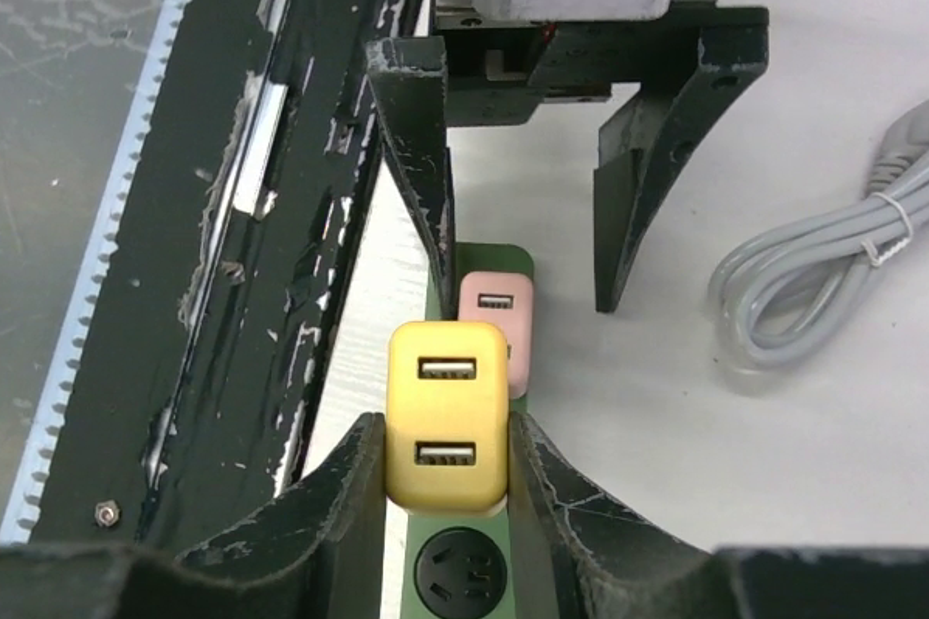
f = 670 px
The estimated width of the yellow plug at (447,416) is 25 mm.
By my estimate, the yellow plug at (447,416) is 134 mm from the camera.
At its longest, the yellow plug at (447,416) measures roughly 39 mm.
